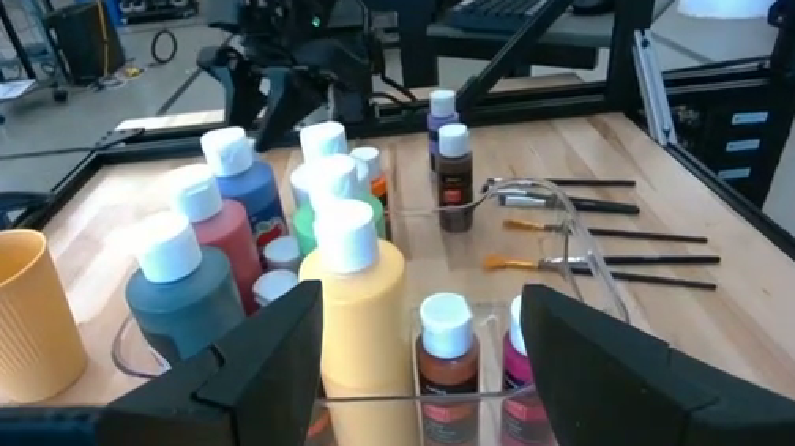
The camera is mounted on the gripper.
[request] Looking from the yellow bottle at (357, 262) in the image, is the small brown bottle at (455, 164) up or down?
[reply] Up
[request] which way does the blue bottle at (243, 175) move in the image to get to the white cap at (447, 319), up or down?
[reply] Down
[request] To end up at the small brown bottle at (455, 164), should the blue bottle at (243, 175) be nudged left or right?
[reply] Right
